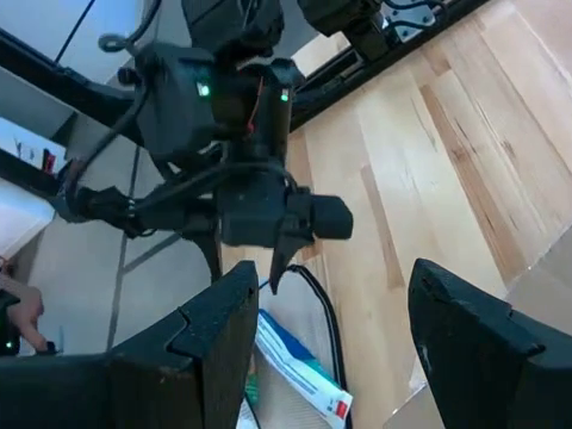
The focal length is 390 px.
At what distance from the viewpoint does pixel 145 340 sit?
63 millimetres

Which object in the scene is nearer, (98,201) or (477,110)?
(477,110)

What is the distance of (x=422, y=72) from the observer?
0.513m

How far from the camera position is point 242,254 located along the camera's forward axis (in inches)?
24.03

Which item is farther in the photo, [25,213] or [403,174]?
[25,213]

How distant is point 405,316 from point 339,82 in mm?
367

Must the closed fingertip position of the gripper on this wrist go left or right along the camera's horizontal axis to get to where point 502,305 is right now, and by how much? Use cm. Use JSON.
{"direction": "right", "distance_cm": 2.7}

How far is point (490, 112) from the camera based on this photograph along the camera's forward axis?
1.388 feet

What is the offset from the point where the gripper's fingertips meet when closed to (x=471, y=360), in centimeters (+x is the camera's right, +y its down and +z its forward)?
(1.9, 0.9, -3.8)

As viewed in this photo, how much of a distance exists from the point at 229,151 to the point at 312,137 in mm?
312

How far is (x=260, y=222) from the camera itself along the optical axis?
0.970ft

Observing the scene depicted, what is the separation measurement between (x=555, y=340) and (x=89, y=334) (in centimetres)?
291.2

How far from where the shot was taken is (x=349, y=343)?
1.405 feet

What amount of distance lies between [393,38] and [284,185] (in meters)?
0.351

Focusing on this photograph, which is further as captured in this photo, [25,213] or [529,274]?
[25,213]

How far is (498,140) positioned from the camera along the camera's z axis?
1.326 feet

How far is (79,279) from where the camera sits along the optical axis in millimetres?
3002

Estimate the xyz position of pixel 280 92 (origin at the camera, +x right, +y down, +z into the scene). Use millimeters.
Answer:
(-4, -98, 311)

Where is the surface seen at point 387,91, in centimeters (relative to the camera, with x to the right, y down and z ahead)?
(14.5, -17.5, 54.1)

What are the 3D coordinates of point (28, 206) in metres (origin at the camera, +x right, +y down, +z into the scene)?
(-2.427, -0.074, 3.731)

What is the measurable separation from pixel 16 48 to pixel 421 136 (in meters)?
0.523

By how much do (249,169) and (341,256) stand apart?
211 mm

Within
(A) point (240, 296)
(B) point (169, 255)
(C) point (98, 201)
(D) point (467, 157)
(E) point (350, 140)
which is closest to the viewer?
(A) point (240, 296)

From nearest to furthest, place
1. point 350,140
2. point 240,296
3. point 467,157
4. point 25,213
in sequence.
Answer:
point 240,296 < point 467,157 < point 350,140 < point 25,213

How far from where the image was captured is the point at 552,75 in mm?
391

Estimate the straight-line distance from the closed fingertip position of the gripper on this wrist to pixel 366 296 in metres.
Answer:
0.346

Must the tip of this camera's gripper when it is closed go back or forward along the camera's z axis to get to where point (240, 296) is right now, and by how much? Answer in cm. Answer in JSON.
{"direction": "back", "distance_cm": 2.9}
